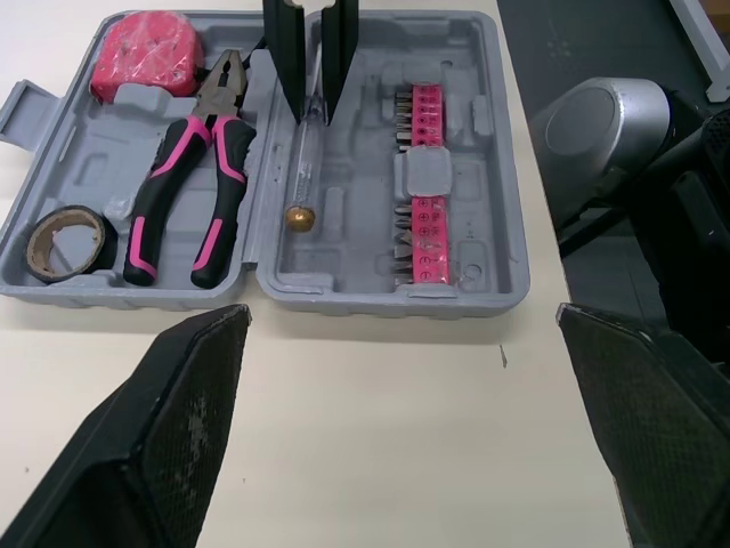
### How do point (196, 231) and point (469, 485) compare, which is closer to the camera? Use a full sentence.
In this photo, of point (196, 231) and point (469, 485), the one closer to the camera is point (469, 485).

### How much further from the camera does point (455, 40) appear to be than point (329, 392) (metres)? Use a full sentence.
Relative to the camera, point (455, 40) is deeper than point (329, 392) by 0.083 m.

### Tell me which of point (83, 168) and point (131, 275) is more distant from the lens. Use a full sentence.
Depth comparison of point (83, 168) and point (131, 275): the farther is point (83, 168).

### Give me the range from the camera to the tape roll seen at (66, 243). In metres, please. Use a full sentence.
By my estimate, the tape roll seen at (66, 243) is 0.217 m from the camera.

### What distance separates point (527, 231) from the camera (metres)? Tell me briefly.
The distance from the camera to point (527, 231) is 0.228 m.

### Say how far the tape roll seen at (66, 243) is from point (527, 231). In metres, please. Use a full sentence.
The distance separating the tape roll seen at (66, 243) and point (527, 231) is roughly 0.228 m.

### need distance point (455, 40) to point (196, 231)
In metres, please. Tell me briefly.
The estimated distance from point (196, 231) to point (455, 40) is 0.195 m.

